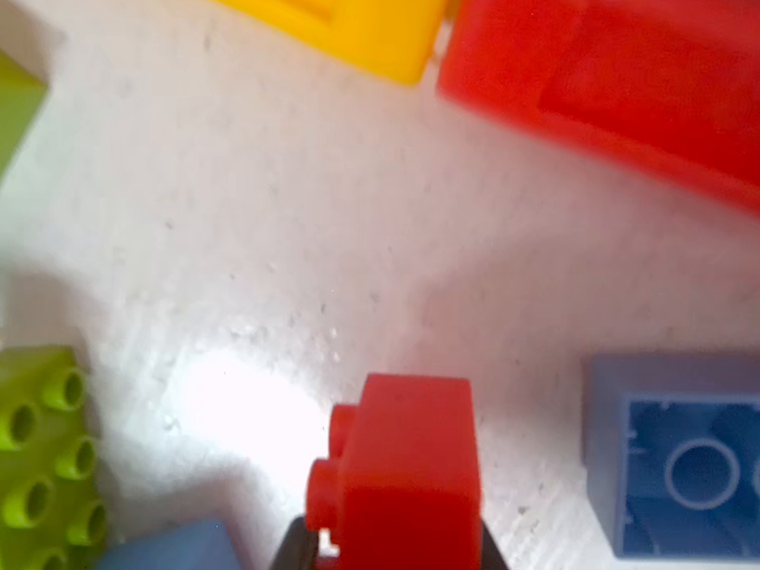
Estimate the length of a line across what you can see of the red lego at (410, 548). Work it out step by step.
Actual span ~ 1.9 cm
Edges: (338, 548), (481, 548)
Apparent span = 481 - 338 = 143 px
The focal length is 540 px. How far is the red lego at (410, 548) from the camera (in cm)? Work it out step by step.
Depth = focal length * actual span / apparent span = 540 * 1.9 / 143 = 7.2 cm
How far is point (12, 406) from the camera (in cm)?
10.9
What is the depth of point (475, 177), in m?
0.118
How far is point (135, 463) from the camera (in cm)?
13.6
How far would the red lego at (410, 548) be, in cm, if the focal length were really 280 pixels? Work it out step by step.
Depth = focal length * actual span / apparent span = 280 * 1.9 / 143 = 3.7 cm
